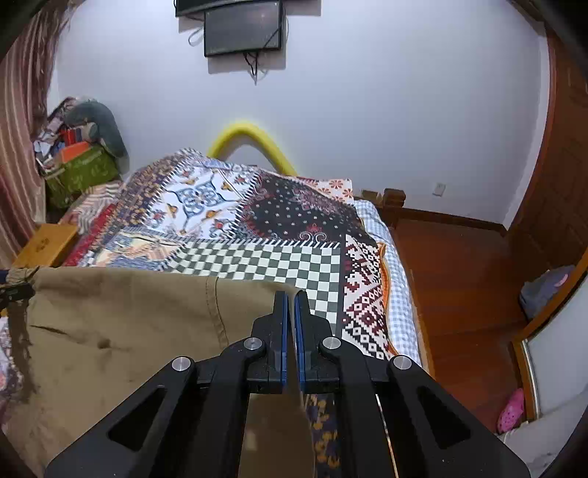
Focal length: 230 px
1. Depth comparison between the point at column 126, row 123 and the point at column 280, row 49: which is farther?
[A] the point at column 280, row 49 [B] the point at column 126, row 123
[B]
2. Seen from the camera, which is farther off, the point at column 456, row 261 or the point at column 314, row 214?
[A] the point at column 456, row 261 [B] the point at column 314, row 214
[A]
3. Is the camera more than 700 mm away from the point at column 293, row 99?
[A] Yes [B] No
[A]
